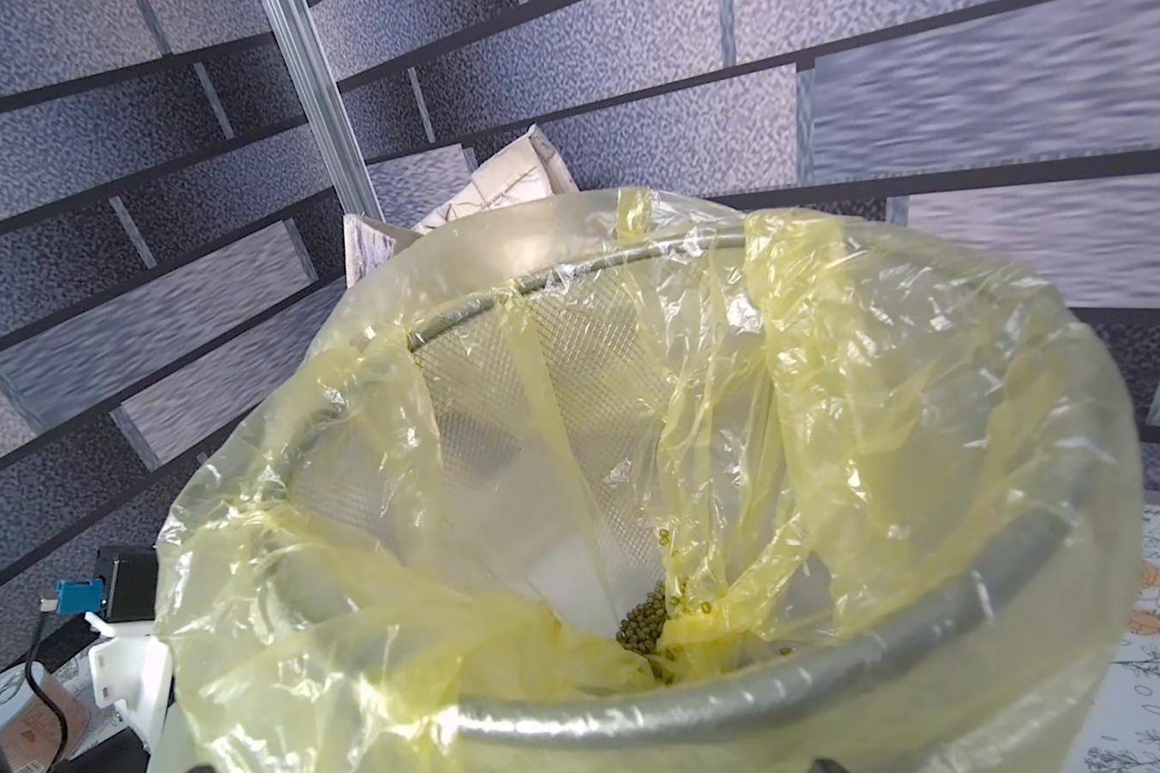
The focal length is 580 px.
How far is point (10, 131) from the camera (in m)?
0.542
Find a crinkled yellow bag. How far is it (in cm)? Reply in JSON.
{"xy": [800, 414], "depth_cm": 23.4}
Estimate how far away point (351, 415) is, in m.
0.231
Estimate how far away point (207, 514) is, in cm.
16.9
